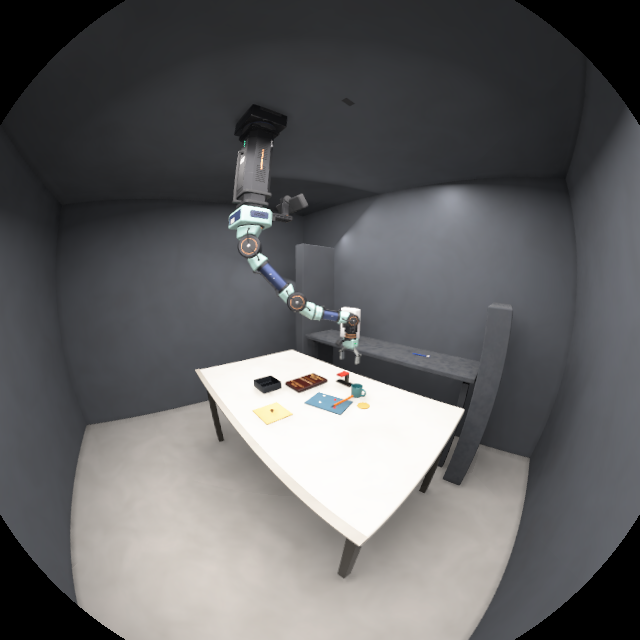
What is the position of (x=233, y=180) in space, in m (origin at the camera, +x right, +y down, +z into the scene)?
(-0.793, -1.279, 1.691)

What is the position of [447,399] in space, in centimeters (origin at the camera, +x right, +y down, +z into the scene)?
(120.2, 75.0, 180.4)

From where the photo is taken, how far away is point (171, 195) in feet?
5.693

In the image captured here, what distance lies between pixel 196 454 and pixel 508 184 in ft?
11.378

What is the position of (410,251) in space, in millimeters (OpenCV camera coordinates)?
(858, -650, 1957)

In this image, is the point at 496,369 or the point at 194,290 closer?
the point at 496,369

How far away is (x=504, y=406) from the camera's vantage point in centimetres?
137.9

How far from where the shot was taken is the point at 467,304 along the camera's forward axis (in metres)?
1.617

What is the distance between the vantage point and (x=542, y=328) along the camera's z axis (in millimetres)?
1129

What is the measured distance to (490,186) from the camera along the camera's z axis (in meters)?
1.260

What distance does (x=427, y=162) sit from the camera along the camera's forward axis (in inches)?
50.78

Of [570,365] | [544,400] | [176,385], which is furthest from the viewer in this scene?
[176,385]

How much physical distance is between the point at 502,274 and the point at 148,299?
10.719 feet

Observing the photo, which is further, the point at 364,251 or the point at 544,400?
the point at 364,251

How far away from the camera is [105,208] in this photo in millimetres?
1338

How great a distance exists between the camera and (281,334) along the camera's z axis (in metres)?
3.089

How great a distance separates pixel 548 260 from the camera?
1029mm

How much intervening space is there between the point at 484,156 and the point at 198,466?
319.0 centimetres

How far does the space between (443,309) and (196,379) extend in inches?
107.15

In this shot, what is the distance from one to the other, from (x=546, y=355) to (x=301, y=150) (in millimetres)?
2410

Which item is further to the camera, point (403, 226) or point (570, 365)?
point (403, 226)

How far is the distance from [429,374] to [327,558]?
1754 mm

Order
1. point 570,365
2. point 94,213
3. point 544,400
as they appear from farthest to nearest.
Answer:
point 94,213 → point 544,400 → point 570,365
